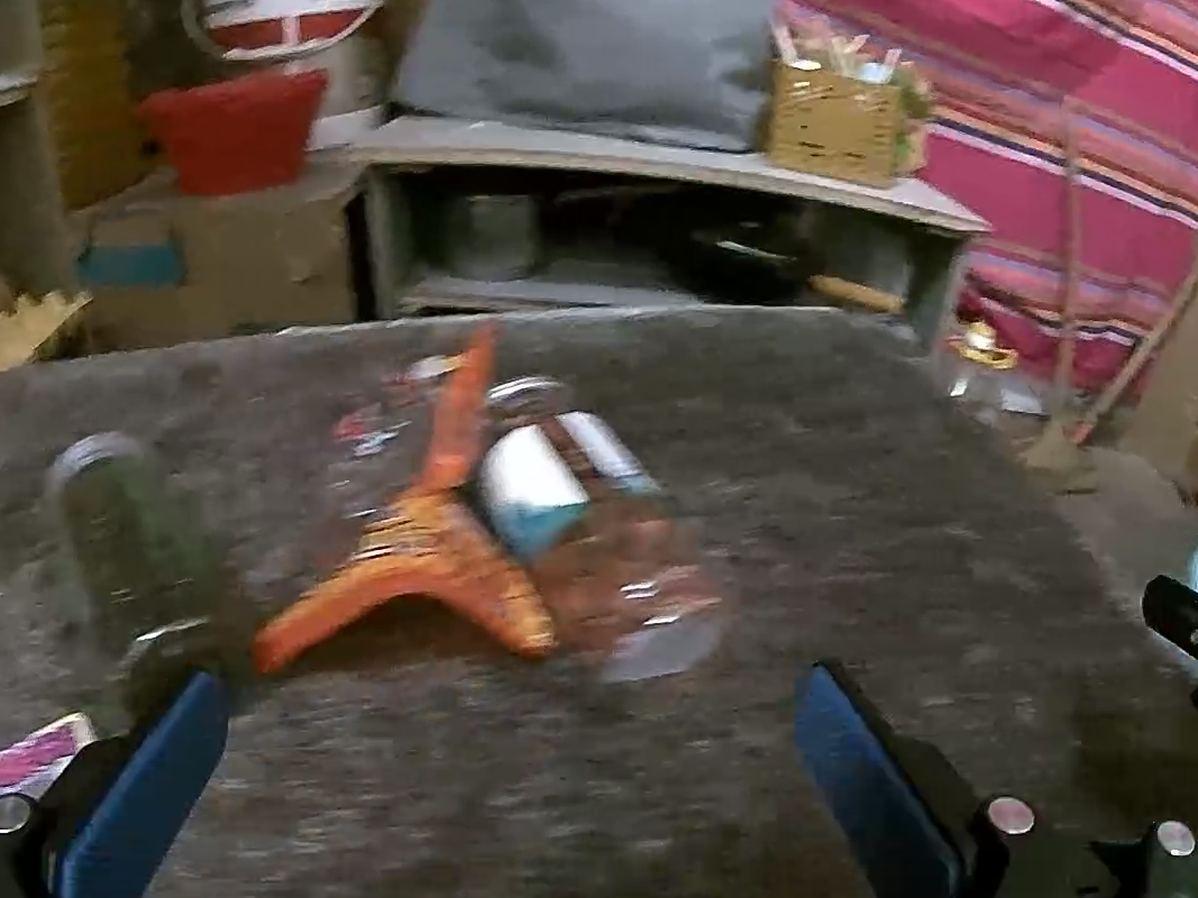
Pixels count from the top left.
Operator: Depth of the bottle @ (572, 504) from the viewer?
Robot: 24.4 cm
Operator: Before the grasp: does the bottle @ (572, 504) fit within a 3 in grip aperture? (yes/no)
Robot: Yes
